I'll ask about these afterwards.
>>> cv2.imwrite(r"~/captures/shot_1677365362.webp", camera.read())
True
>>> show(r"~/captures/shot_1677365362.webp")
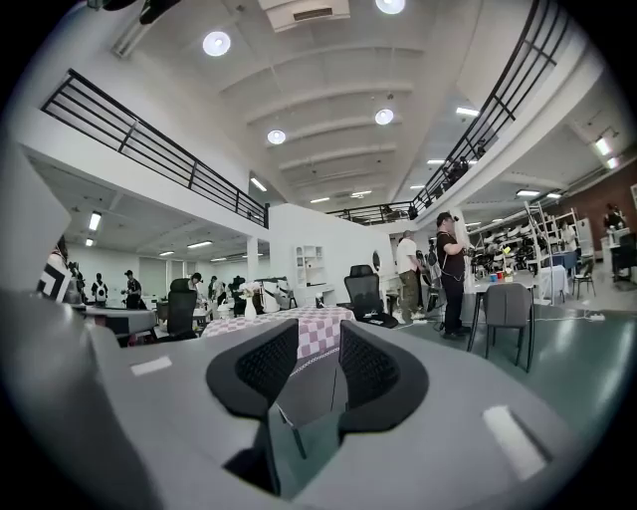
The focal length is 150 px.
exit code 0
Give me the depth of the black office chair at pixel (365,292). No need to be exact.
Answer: 2.0 m
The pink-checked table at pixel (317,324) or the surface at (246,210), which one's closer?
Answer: the pink-checked table at pixel (317,324)
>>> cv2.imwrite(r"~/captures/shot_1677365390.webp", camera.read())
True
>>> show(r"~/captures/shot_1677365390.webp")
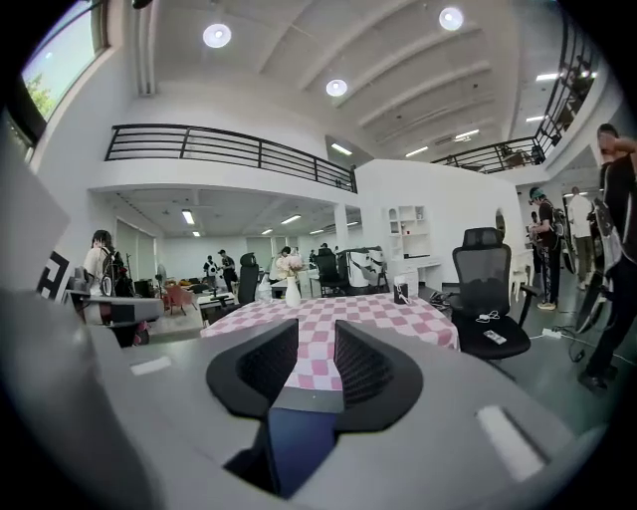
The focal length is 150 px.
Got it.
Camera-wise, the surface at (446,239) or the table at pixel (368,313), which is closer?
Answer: the table at pixel (368,313)
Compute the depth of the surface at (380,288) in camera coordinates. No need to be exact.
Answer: 2.5 m
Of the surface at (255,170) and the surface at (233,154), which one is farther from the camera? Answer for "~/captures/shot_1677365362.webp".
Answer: the surface at (255,170)
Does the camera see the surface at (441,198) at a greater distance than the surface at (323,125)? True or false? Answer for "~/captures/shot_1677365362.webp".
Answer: false
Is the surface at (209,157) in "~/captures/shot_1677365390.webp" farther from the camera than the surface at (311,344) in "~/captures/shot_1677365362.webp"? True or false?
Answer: true
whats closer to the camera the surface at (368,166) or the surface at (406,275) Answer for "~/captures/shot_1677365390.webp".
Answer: the surface at (406,275)
